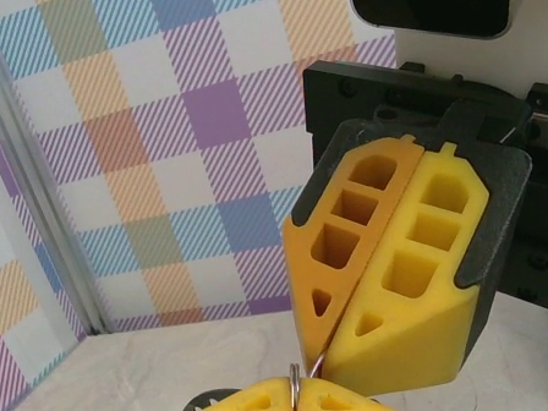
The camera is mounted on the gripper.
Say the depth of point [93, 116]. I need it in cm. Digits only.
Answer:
78
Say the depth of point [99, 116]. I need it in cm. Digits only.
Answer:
77
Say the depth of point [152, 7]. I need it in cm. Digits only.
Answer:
70
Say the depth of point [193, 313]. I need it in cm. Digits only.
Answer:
85
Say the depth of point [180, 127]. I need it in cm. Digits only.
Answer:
75
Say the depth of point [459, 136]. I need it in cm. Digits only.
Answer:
13
